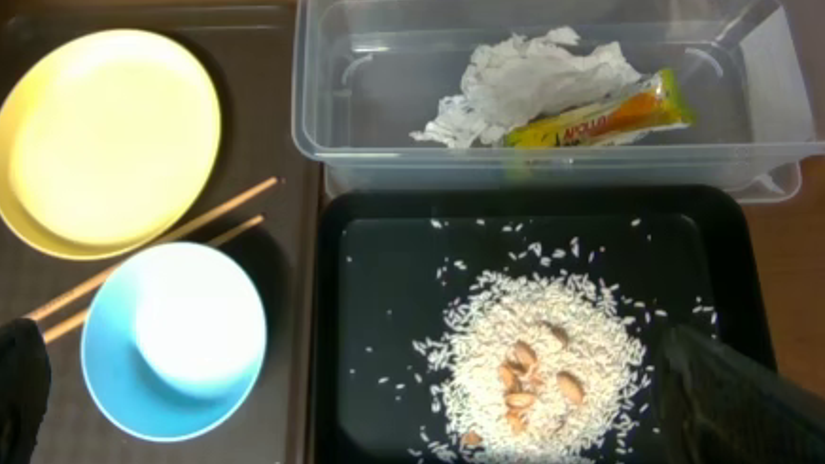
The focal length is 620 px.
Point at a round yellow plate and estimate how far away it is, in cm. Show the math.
Position in the image: (106, 133)
Endpoints: (15, 233), (192, 56)
Span in pixels = √((192 − 15)² + (233 − 56)²) = 250 px
Real span ≈ 18.7 cm
Distance = focal length × real span / span in pixels = 620 × 18.7 / 250 = 46.4 cm
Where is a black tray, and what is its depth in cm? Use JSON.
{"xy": [678, 258], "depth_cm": 40.9}
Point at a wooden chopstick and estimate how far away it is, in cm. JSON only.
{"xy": [265, 184], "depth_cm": 46.0}
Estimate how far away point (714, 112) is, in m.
0.43
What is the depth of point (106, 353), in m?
0.40
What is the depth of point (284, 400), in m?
0.41
